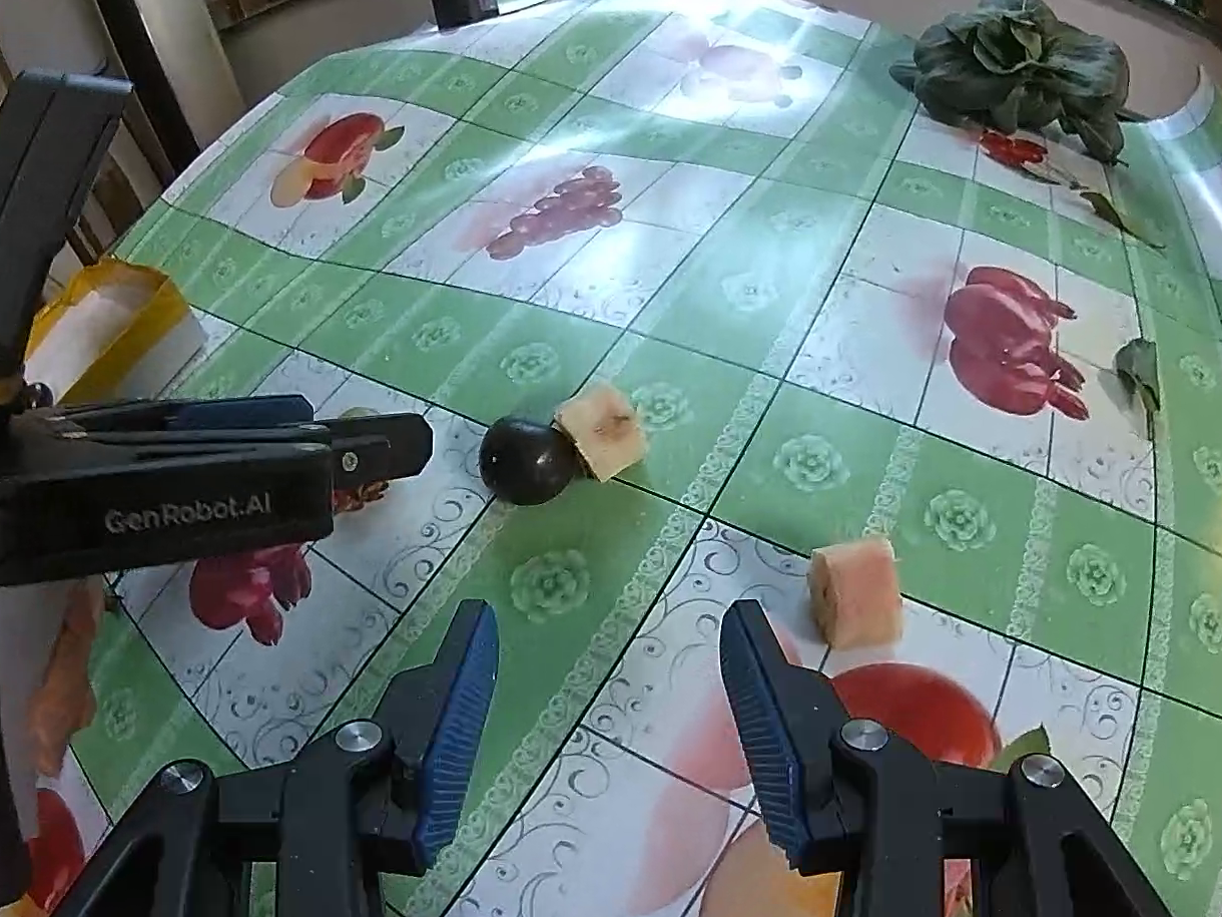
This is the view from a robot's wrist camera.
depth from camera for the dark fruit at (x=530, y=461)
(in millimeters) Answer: approx. 174 mm
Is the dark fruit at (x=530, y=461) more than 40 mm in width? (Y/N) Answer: N
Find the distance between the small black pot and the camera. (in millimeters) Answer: approx. 423 mm
